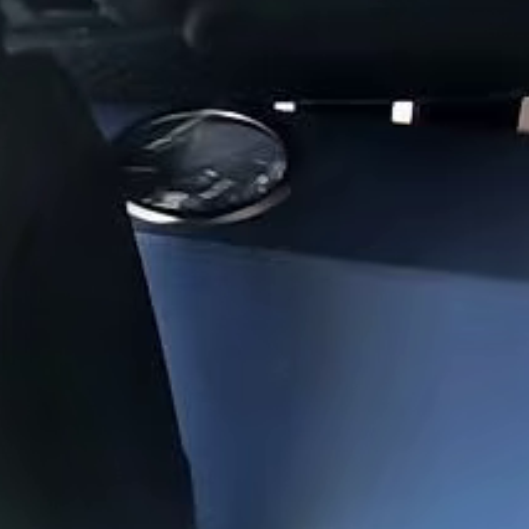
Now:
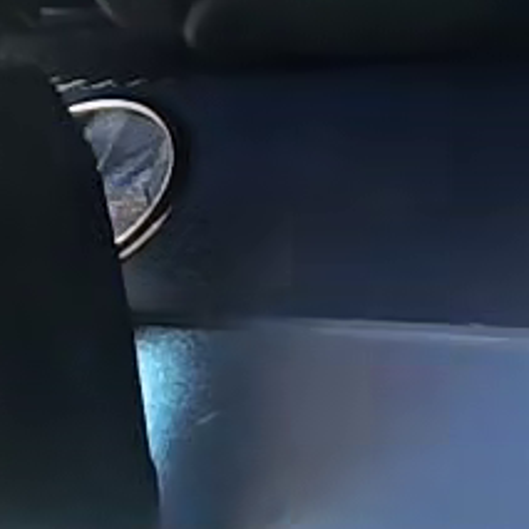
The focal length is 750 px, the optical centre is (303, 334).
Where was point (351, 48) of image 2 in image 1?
on the gripper
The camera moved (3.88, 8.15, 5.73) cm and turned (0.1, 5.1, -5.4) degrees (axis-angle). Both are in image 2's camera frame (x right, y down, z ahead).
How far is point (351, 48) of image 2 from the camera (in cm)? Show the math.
Same point in image 1: it moves with the camera, so can't triangulate
Estimated depth ≈ 7.2 cm
